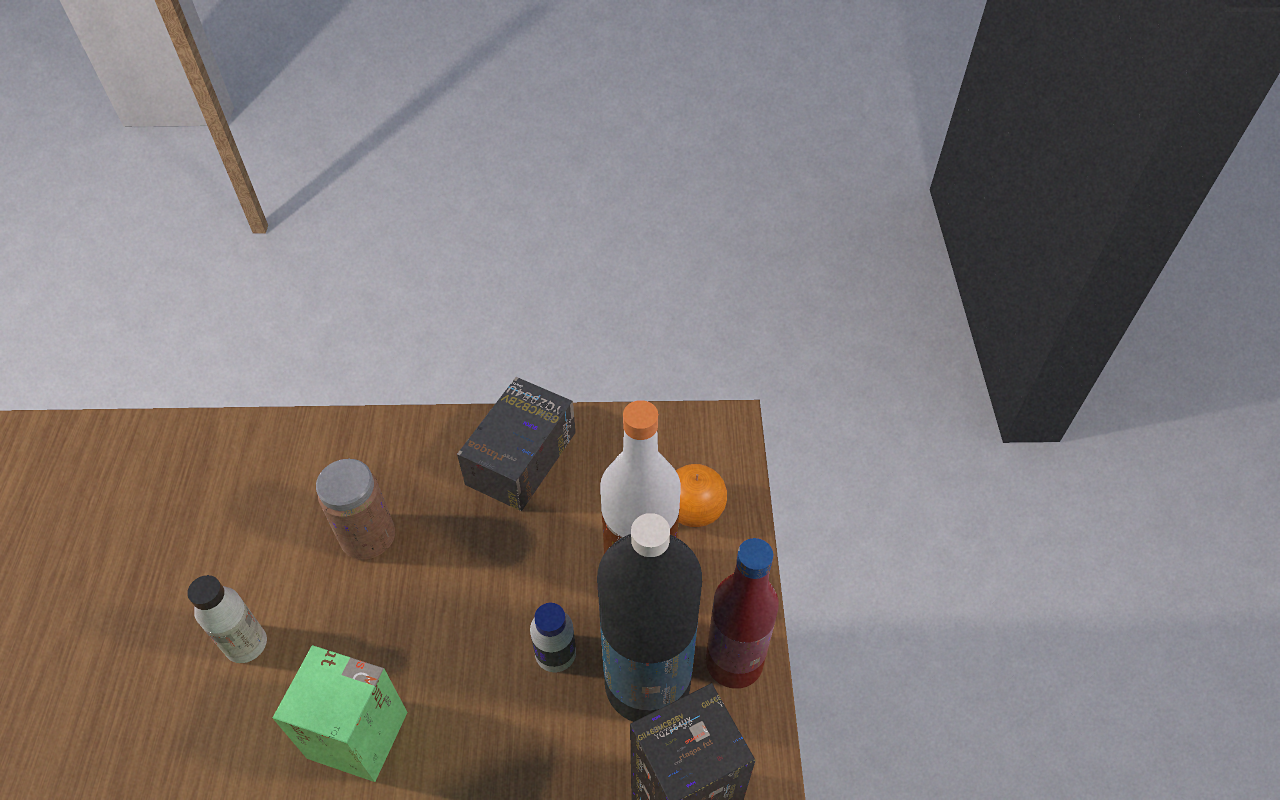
Which is the far one, the jar at (355,508) or point (290,713)? Answer in a sentence. The jar at (355,508) is farther.
Which is the far one, the bottle at (226,619) or point (605,596)? Answer in a sentence. I'd go with the bottle at (226,619).
What's the distance from my viewpoint to point (501,158)? Tell me briefly. Estimated at 274.0 centimetres.
Depth estimate for point (29,264), please. Answer in a sentence. The camera is 249.2 centimetres from point (29,264).
